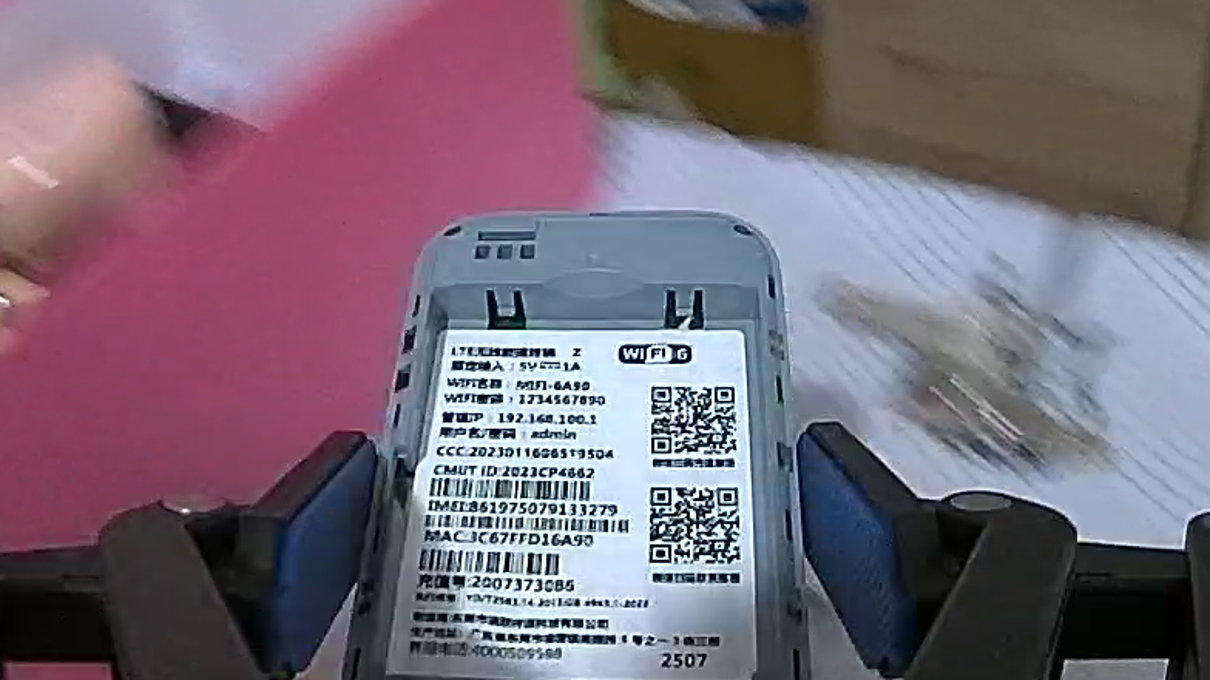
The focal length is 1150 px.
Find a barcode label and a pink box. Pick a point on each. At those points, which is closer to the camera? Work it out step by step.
Barcode label: pixel (437, 557), depth ≈ 12.0 cm
Pink box: pixel (377, 28), depth ≈ 27.4 cm
Comparison: 12.0 < 27.4
Answer: barcode label
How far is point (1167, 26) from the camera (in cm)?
102.9
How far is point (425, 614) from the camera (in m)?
0.12
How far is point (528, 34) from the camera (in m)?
0.33
